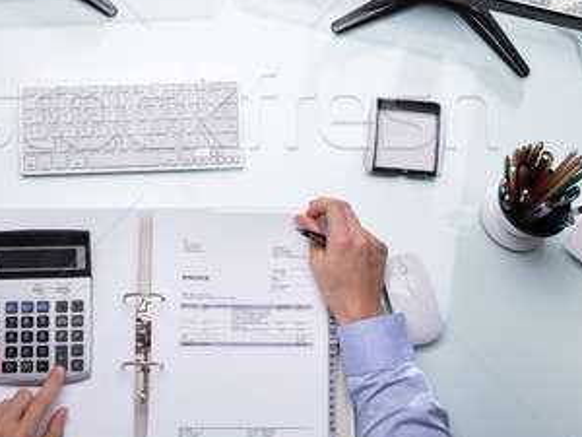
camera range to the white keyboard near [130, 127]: 1.27 m.
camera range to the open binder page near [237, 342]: 1.19 m.
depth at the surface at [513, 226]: 1.21 m.
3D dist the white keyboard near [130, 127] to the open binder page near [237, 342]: 0.29 m.
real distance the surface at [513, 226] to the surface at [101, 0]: 0.58 m.
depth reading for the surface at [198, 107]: 1.28 m.
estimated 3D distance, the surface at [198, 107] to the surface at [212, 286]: 0.22 m.
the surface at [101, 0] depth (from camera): 1.33 m.
